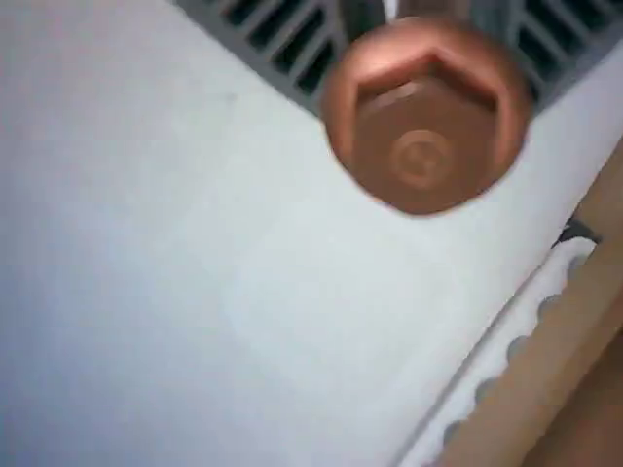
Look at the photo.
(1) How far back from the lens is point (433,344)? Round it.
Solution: 0.25 metres
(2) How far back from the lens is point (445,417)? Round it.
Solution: 0.25 metres
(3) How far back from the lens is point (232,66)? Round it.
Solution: 0.25 metres
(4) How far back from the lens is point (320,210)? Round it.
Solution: 0.25 metres
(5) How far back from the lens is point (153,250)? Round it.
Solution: 0.27 metres
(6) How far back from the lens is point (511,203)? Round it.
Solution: 0.23 metres
